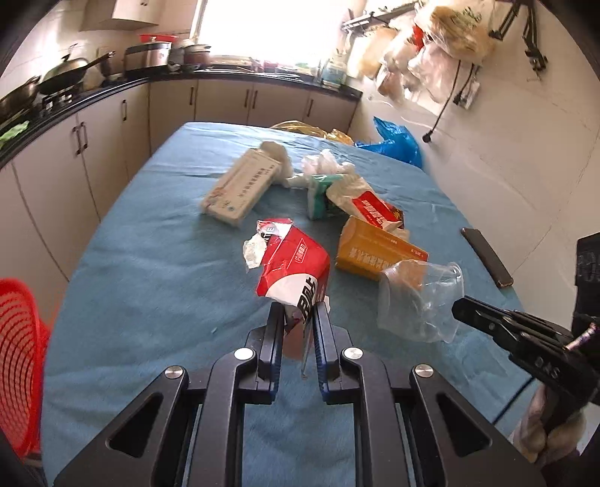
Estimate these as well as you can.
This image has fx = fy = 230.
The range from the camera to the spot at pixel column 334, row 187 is 26.9 cm.
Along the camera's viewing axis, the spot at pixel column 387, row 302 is 18.9 cm out.
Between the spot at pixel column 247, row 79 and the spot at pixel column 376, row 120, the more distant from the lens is the spot at pixel column 247, row 79.
